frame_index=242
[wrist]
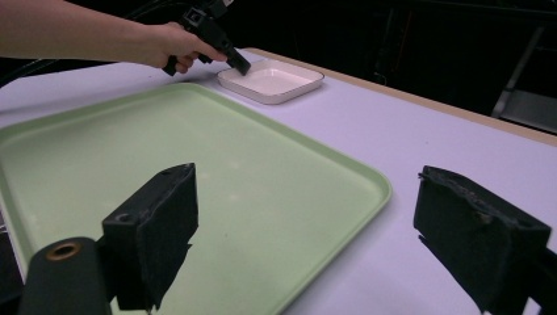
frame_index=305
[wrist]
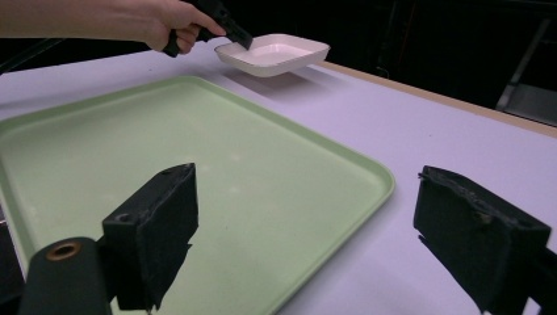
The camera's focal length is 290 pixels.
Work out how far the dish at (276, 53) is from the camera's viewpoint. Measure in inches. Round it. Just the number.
20

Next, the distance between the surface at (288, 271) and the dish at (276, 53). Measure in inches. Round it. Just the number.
16

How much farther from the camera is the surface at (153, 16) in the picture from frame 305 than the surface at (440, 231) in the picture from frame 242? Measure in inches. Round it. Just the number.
12

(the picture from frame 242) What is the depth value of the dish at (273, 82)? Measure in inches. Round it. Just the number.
21

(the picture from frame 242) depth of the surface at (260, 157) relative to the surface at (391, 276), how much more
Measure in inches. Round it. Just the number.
4

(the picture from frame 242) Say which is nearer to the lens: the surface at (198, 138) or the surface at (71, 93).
surface at (198, 138)

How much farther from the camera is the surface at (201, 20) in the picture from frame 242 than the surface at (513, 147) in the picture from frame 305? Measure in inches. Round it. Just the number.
4

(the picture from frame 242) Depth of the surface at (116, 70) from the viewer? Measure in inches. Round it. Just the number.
22

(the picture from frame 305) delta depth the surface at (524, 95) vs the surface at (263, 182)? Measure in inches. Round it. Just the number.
44

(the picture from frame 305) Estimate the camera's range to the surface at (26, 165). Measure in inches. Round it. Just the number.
11

